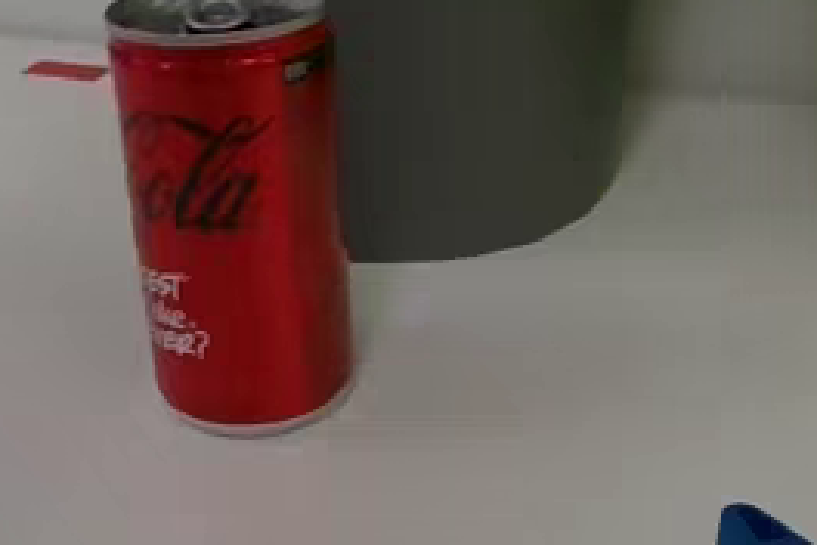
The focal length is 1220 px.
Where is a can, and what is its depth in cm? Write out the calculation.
Location: (227, 113)
Opposite edges: (134, 214), (334, 192)
Apparent span = √((334 - 134)² + (214 - 192)²) = 201 px
True span ≈ 4.7 cm
Distance from the camera = focal length · true span / apparent span = 1220 · 4.7 / 201 = 28.5 cm
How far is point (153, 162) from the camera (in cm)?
27.3
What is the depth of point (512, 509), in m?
0.268
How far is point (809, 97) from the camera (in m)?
0.470
